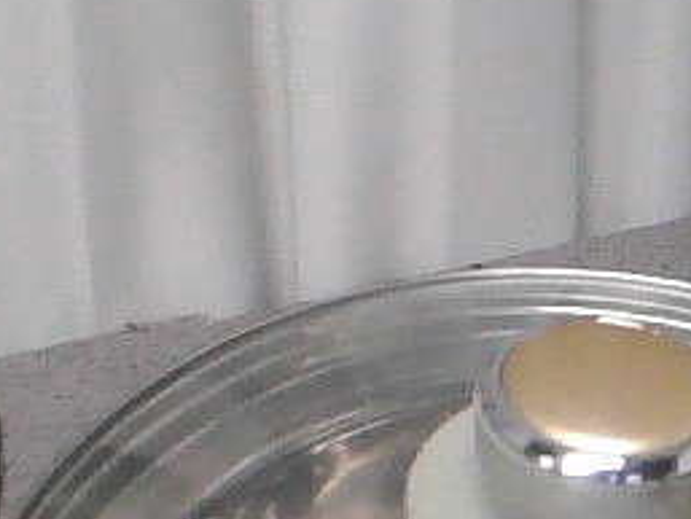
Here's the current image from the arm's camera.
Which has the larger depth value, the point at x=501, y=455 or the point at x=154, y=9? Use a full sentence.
Of the point at x=501, y=455 and the point at x=154, y=9, the one sitting further away is the point at x=154, y=9.

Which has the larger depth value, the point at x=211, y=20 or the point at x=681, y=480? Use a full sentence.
Of the point at x=211, y=20 and the point at x=681, y=480, the one sitting further away is the point at x=211, y=20.

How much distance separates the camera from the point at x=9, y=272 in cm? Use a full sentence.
The distance between the lens and the point at x=9, y=272 is 58.2cm.

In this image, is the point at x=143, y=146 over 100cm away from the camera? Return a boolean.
false

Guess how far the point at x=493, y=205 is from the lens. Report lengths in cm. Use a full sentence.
Looking through the camera, the point at x=493, y=205 is about 64.1cm away.

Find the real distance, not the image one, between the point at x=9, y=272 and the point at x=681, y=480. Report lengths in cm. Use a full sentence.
The point at x=681, y=480 lies at a distance from the point at x=9, y=272 of about 41.9cm.

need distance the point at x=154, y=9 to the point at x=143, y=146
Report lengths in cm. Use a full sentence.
The straight-line distance between the point at x=154, y=9 and the point at x=143, y=146 is 6.1cm.

